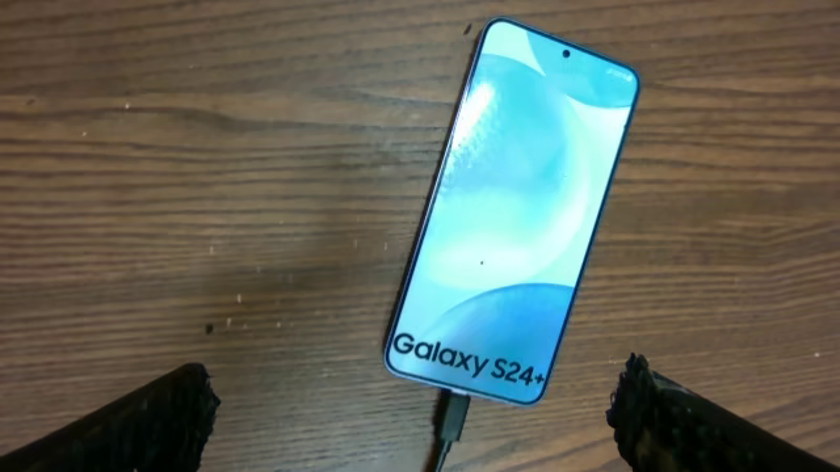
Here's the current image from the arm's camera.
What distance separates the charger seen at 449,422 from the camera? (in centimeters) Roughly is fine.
~19 centimeters
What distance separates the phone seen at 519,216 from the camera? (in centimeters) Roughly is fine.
~18 centimeters
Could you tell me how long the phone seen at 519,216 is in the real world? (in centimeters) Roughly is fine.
~16 centimeters
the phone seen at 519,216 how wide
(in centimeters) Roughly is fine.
~7 centimeters
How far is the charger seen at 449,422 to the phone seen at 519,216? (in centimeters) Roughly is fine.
~10 centimeters
